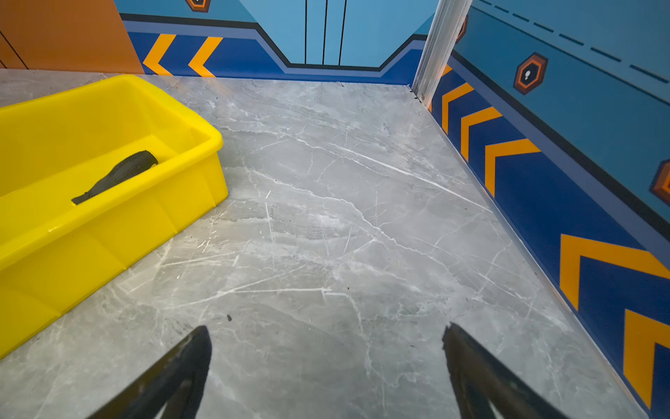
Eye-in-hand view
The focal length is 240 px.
Question: Report the distance the point located at <119, 174> lies ahead of the fingertips along the gripper's heading. Use cm. Leave out the unit.
Answer: 17.3

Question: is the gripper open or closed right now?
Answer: it's open, with its two fingers spread well apart.

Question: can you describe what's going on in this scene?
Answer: a yellow plastic bin with a dark, elongated object in it sits on the left of a grey marble-look surface. behind and to the right are blue panels with orange chevrons and hexagon designs. two dark gripper fingers poke in at the bottom, and the middle of the surface is mostly clear.

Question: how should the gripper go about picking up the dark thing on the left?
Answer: reach in from above and pinch its sides

Question: Which way is the point located at <119, 174> from the gripper, left or right?
Answer: left

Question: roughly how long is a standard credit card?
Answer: about 8.6 cm

